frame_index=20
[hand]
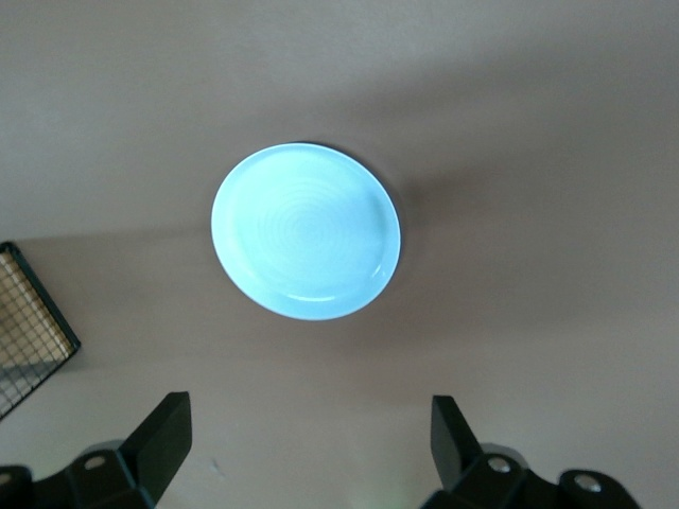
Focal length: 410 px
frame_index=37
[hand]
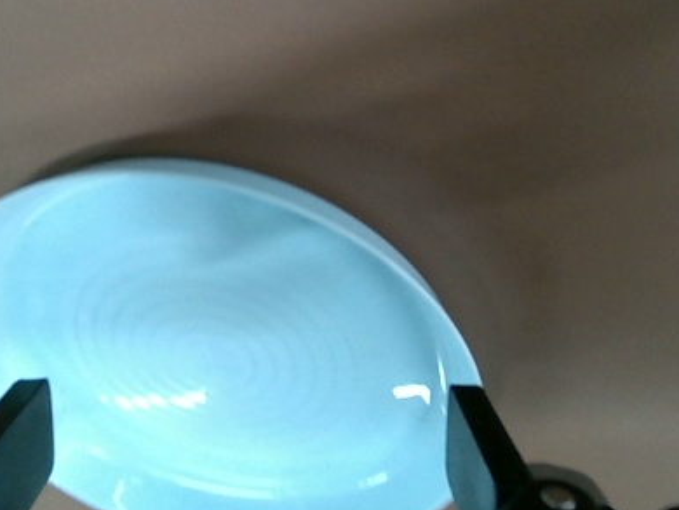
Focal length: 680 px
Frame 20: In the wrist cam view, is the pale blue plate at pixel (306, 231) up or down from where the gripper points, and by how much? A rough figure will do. In the end effector frame, the vertical misalignment between the approach axis and the pale blue plate at pixel (306, 231) is 5 cm up.
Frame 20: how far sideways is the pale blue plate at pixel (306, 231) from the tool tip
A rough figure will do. The left-right offset of the pale blue plate at pixel (306, 231) with respect to the end effector is 2 cm left.
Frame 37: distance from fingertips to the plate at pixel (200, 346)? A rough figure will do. Measured from the fingertips, the plate at pixel (200, 346) is 8 cm away.
